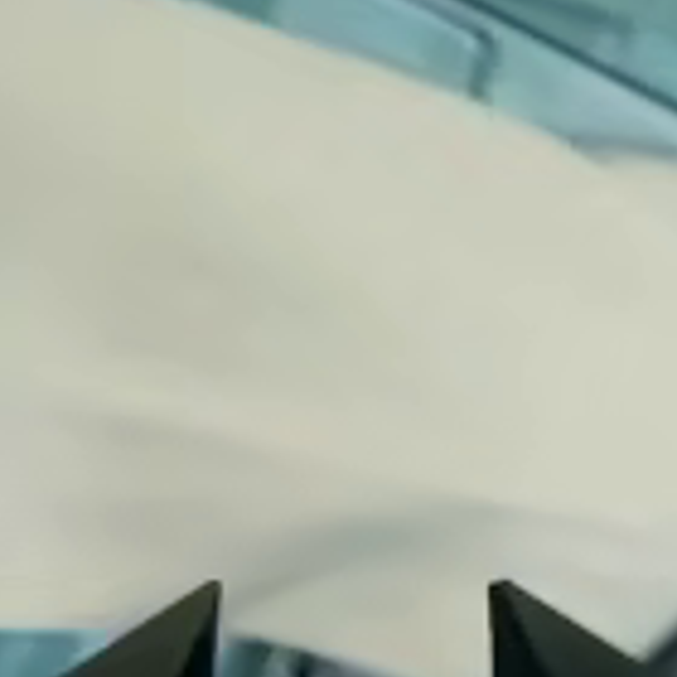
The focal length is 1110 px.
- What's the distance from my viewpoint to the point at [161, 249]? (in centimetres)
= 29.9
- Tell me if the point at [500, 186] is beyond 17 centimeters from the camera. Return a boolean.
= true
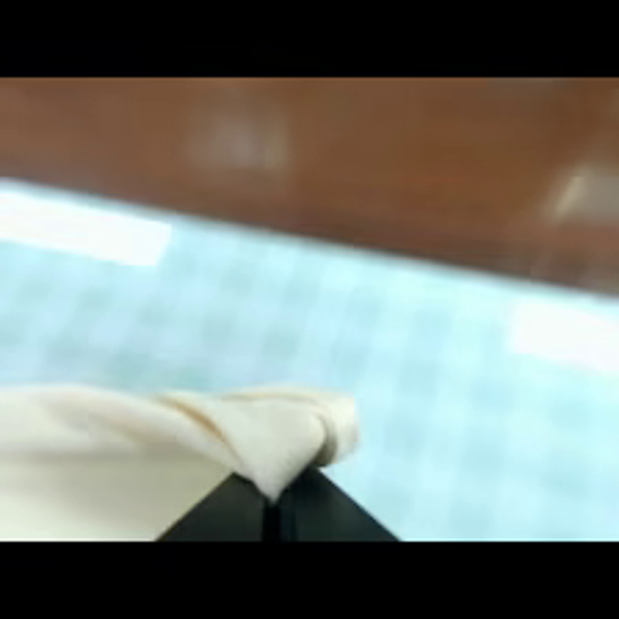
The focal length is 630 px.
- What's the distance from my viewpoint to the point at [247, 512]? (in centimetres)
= 14.5
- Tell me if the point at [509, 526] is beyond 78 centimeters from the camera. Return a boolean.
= false
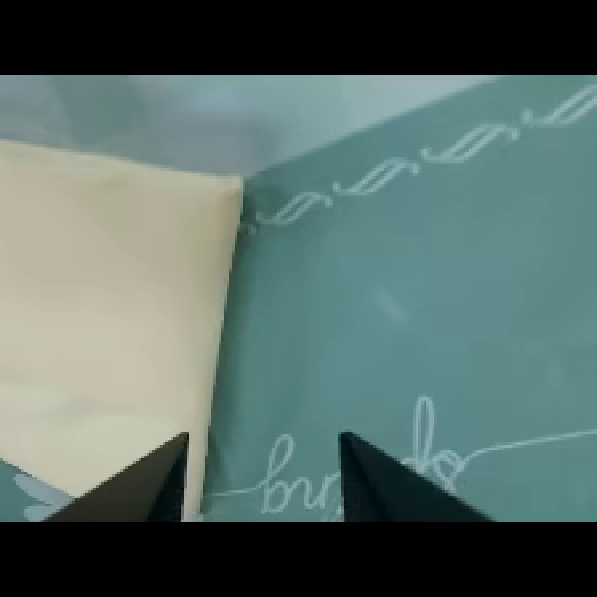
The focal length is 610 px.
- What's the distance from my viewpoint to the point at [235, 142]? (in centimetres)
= 26.3
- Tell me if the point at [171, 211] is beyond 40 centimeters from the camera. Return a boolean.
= false
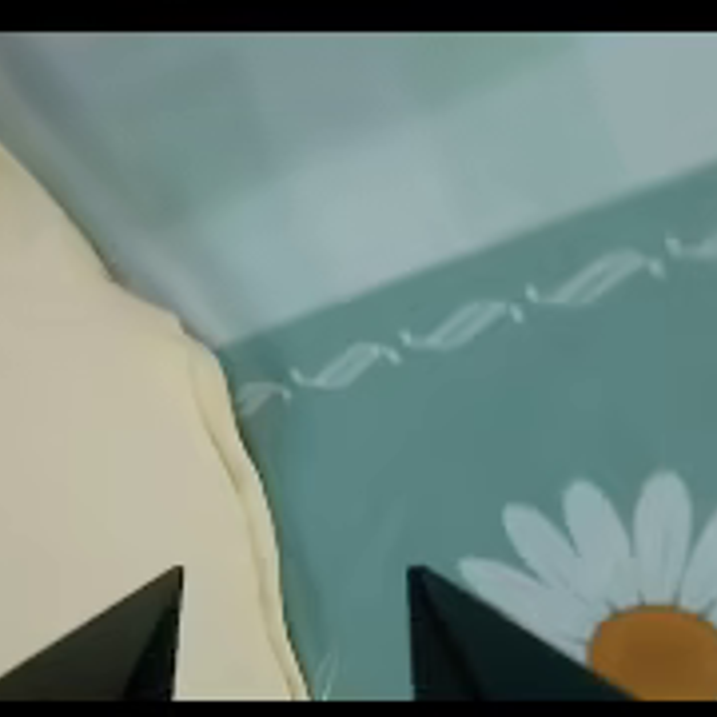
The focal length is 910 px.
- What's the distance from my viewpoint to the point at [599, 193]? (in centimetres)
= 24.4
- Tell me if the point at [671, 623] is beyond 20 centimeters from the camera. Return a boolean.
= true
